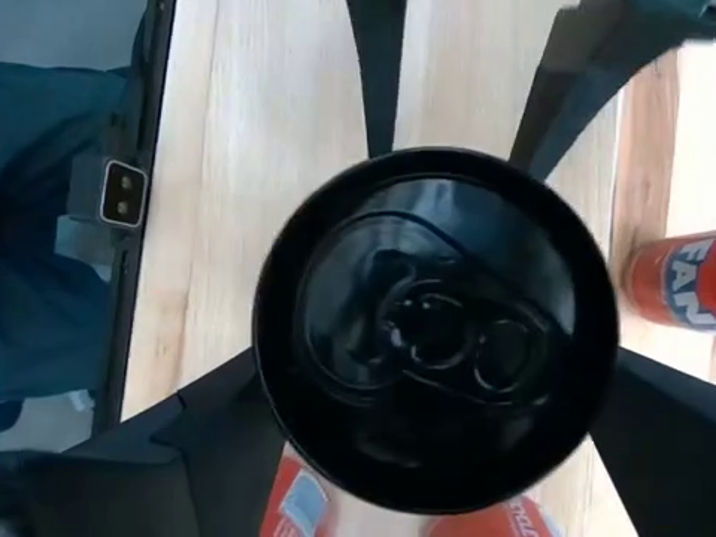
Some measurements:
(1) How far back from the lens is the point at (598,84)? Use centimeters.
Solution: Depth: 13.6 cm.
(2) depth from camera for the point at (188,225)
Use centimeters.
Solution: Approximately 39.3 cm.
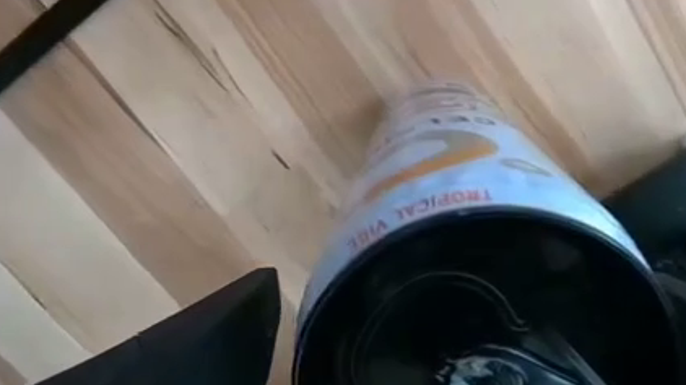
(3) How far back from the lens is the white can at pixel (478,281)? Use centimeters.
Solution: Depth: 6.8 cm.
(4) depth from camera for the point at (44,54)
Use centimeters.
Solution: Approximately 22.9 cm.
